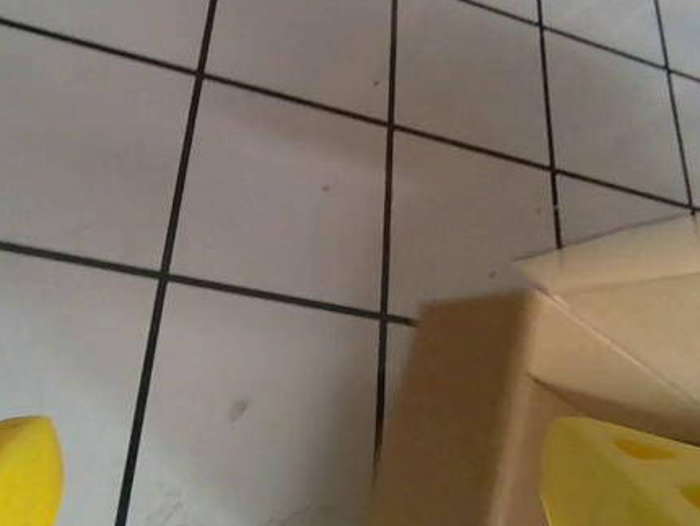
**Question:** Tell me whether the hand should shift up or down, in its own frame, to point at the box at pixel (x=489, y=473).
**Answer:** Down.

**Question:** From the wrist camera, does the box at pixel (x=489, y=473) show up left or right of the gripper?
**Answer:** Right.

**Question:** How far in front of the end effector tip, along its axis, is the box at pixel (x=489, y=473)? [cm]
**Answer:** 5.6 centimetres.

